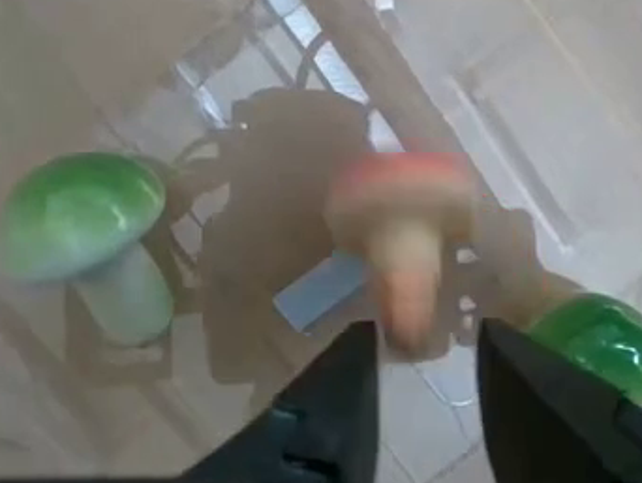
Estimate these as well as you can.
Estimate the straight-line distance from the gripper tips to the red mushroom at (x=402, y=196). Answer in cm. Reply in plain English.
Distance from the claw tips to the red mushroom at (x=402, y=196) is estimated at 2.9 cm.
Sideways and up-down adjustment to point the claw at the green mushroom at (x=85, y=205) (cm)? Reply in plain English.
Lining up the fingers on the green mushroom at (x=85, y=205) means moving them 5.4 cm left and 2.8 cm up.
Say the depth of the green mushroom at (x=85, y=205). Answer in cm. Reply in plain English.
From the lens, the green mushroom at (x=85, y=205) is about 9.7 cm away.
